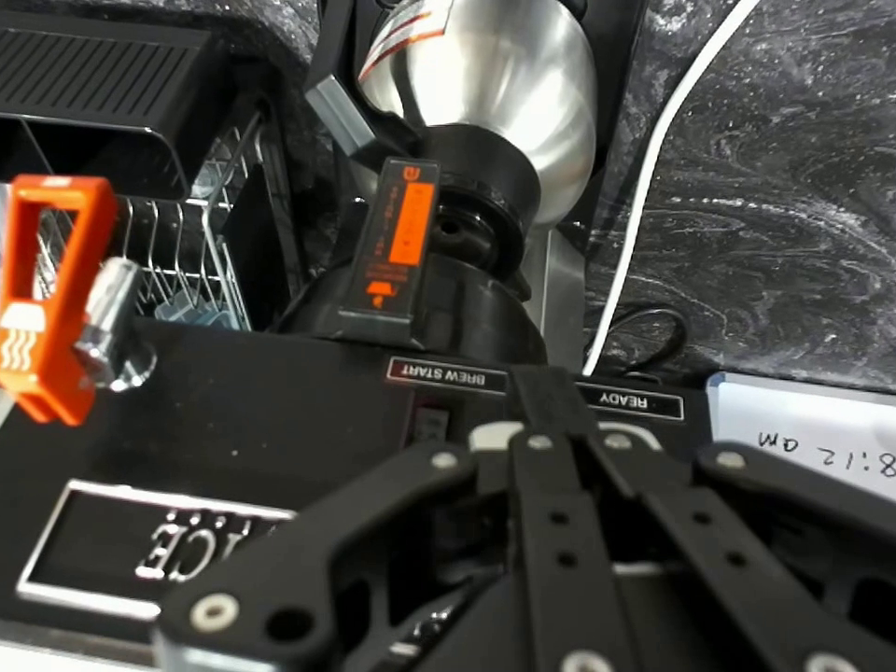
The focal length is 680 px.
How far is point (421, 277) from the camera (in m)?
0.230
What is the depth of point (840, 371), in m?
0.725
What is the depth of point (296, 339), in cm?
22.9
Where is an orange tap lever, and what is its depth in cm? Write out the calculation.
Position in the image: (38, 371)
Endpoints: (38, 420), (66, 177)
Apparent size = √((66 - 38)² + (420 - 177)²) = 245 px
Actual size ≈ 6.6 cm
Distance = focal length · actual size / apparent size = 680 · 6.6 / 245 = 18.3 cm
